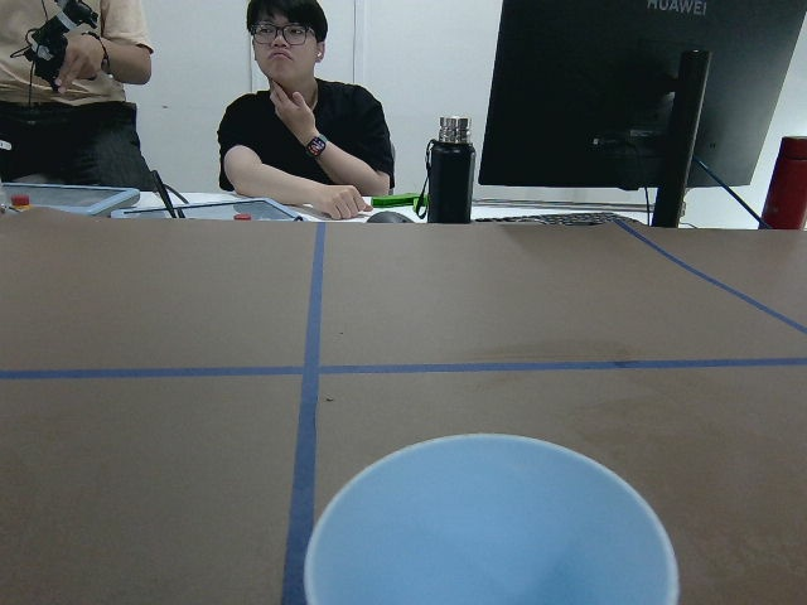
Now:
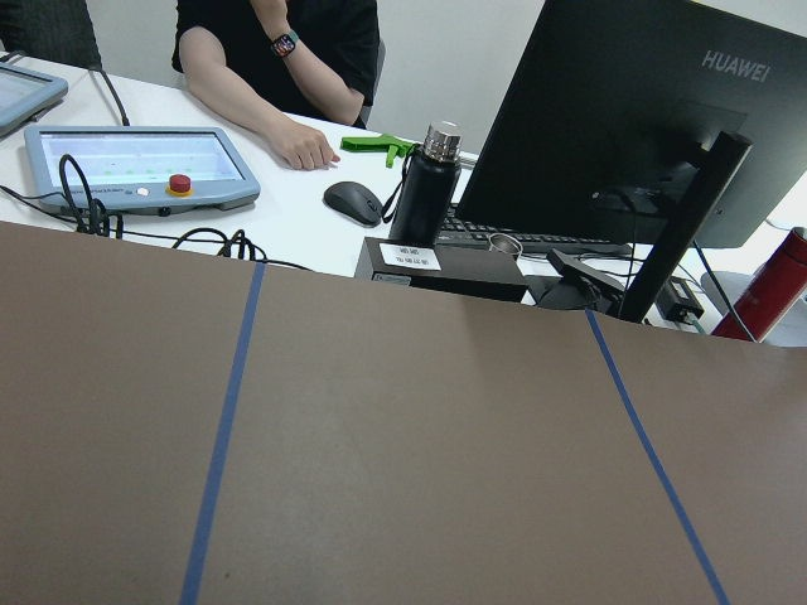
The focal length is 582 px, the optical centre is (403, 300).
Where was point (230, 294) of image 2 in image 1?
[301, 234]
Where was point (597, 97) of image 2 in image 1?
[570, 50]
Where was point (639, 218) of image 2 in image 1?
[643, 160]
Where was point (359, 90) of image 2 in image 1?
[384, 171]
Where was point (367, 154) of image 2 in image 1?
[395, 207]
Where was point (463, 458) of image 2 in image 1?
[529, 286]
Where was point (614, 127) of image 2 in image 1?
[593, 74]
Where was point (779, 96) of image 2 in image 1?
[725, 26]
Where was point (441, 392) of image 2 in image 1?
[498, 262]
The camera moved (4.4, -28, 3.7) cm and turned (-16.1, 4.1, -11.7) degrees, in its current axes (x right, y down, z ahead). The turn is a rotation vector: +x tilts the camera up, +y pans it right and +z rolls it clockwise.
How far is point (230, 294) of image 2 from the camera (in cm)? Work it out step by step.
Same point in image 1: (301, 234)
Lens distortion: small
With the camera's turn undone = (301, 234) rotated by (16.1, -4.1, 11.7) degrees = (282, 30)
Parallax in y = 30 − 294 = -264 px
Pixels from centre = 30 − 300 = -270 px
Depth = (focal length × move down − pixels from centre × move ahead) / parallax = (582 × (-28) − (-270) × 3.7) / (-264) = (-16296 − (-999)) / (-264) = -15297 / (-264) = 57.9 cm
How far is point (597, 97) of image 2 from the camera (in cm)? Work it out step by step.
Same point in image 1: (570, 50)
Lens distortion: small
With the camera's turn undone = (570, 50) rotated by (16.1, -4.1, 11.7) degrees = (623, -122)
Parallax in y = -122 − 97 = -219 px
Pixels from centre = -122 − 300 = -422 px
Depth = (focal length × move down − pixels from centre × move ahead) / parallax = (582 × (-28) − (-422) × 3.7) / (-219) = (-16296 − (-1561.4)) / (-219) = -14734.6 / (-219) = 67.3 cm
